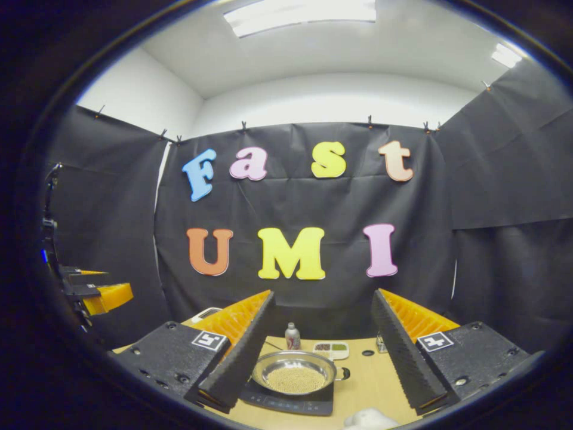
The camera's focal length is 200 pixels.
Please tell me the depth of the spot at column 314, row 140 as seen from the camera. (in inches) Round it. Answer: 46 in
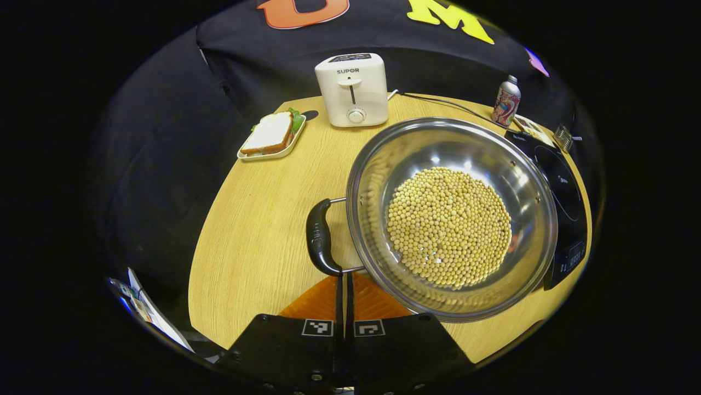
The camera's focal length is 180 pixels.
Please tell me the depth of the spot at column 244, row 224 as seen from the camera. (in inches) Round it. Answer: 9 in
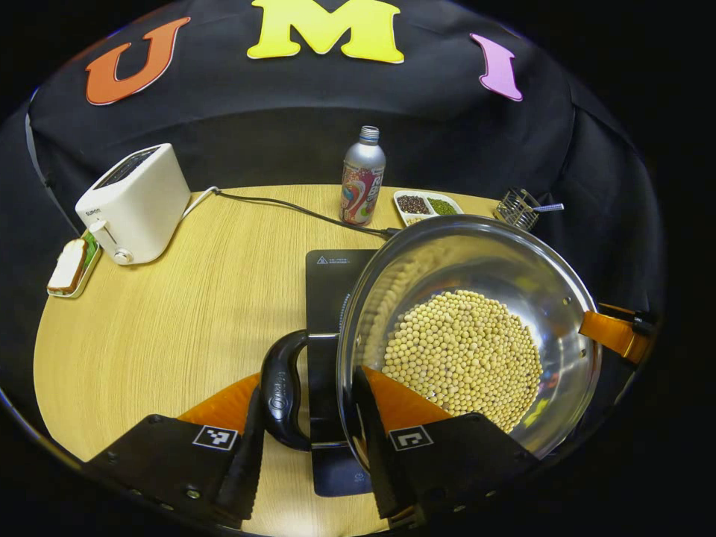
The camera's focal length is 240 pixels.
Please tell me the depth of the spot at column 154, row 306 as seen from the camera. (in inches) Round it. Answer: 10 in
